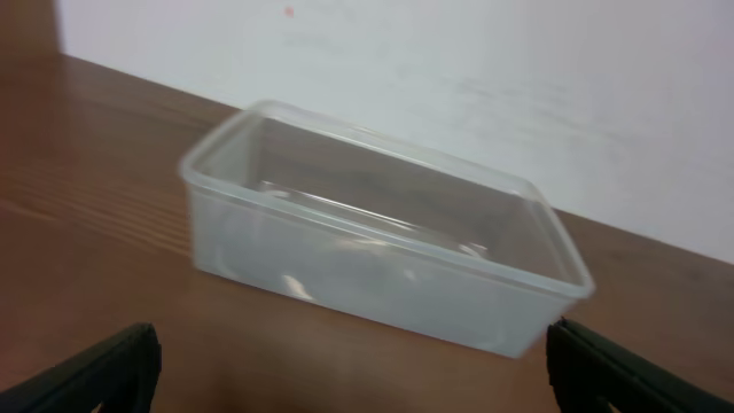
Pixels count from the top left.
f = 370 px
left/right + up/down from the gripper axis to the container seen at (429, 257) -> Right: 43 mm / down: 76 mm.
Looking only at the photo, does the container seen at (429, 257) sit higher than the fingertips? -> Yes.
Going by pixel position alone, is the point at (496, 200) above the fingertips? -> Yes.
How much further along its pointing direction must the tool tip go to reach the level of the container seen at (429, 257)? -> Roughly 151 mm.
